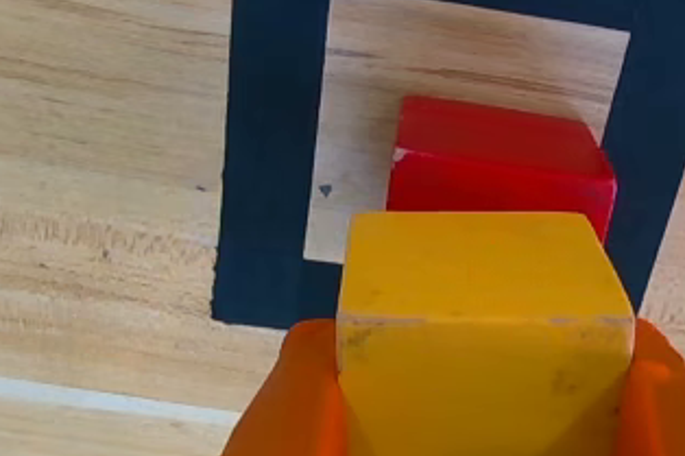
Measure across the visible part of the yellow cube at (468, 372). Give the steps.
Real span ≈ 4.2 cm
Edges: (339, 372), (627, 372)
Apparent span = 627 − 339 = 288 px
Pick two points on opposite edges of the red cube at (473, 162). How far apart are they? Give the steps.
Real span ≈ 3.8 cm
Edges: (398, 151), (613, 183)
Apparent span = √((613 − 398)² + (183 − 151)²) = 217 px
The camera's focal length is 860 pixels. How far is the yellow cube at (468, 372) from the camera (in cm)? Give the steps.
Depth = focal length × real span / apparent span = 860 × 4.2 / 288 = 12.5 cm
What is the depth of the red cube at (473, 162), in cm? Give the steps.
Depth = focal length × real span / apparent span = 860 × 3.8 / 217 = 15.1 cm
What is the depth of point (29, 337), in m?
0.213
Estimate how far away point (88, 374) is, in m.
0.217
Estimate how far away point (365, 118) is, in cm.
18.6
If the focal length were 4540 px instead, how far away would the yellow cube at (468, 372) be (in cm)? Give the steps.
Depth = focal length × real span / apparent span = 4540 × 4.2 / 288 = 66.2 cm
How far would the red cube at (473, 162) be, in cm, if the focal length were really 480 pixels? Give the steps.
Depth = focal length × real span / apparent span = 480 × 3.8 / 217 = 8.4 cm
